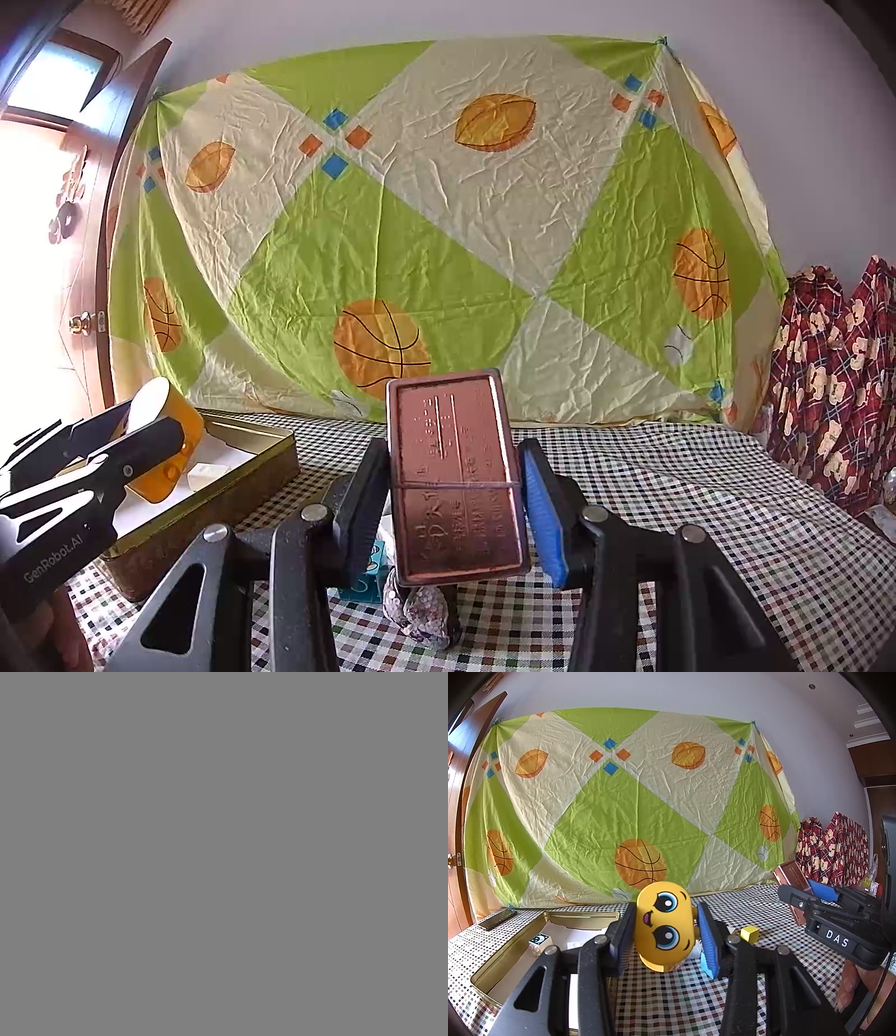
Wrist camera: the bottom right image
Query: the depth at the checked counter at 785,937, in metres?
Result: 0.263
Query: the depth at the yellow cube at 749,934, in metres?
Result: 0.264
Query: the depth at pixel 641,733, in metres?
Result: 0.458
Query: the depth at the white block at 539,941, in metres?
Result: 0.216
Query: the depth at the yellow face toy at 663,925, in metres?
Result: 0.102
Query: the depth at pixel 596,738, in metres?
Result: 0.420
